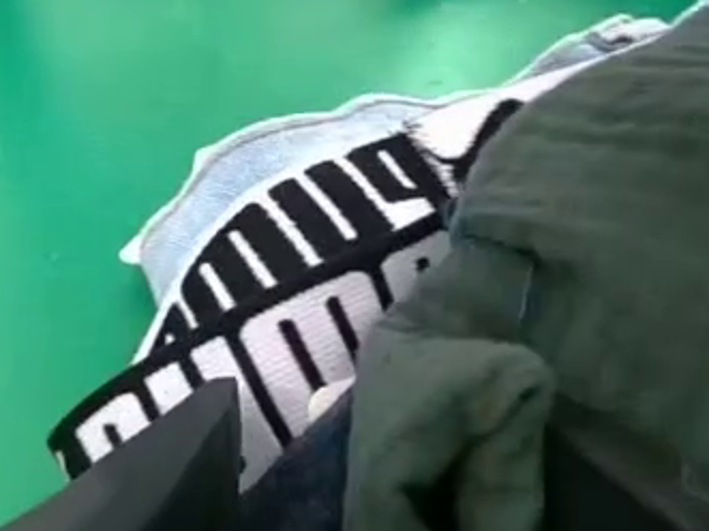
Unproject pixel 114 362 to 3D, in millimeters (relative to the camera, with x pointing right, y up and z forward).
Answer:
(-56, -23, 156)

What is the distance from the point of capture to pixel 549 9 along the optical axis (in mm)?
250

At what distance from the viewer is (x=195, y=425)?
80 millimetres

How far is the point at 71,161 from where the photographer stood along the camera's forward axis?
18.9cm

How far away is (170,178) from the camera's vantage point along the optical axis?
0.621 ft

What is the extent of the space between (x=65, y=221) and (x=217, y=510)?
0.124 meters

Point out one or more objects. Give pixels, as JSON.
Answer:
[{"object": "black-and-white lettered band", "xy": [260, 315]}]

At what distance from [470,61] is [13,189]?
0.145 metres

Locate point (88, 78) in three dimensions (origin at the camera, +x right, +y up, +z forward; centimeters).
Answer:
(-8.2, 5.8, 20.9)

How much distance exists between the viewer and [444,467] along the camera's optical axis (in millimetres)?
85

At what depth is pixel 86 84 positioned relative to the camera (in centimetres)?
20.7

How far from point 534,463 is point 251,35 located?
18.1 cm

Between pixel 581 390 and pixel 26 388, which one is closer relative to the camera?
pixel 581 390

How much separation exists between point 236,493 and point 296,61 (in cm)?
16.3

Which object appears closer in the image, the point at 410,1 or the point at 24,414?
the point at 24,414

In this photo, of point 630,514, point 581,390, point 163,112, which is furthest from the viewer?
point 163,112

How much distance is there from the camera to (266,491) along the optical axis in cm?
9.6

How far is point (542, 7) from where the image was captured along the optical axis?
25.1 centimetres
